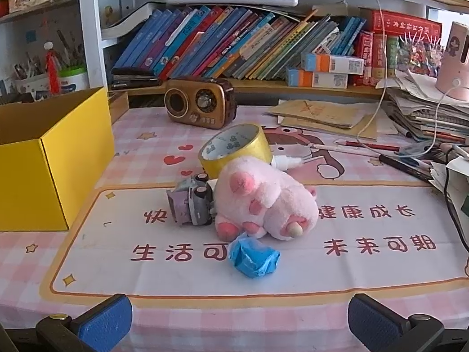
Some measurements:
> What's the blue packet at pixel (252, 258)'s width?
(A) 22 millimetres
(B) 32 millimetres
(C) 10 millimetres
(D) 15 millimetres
(B)
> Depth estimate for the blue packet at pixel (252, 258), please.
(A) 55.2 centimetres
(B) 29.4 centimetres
(B)
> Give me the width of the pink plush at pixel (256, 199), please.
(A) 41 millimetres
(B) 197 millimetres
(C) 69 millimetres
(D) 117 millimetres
(C)
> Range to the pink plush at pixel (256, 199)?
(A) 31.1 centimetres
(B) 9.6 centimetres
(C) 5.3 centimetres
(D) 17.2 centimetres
(A)
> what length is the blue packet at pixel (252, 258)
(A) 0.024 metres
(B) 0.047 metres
(B)
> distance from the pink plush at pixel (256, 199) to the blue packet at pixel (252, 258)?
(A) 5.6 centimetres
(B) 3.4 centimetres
(A)
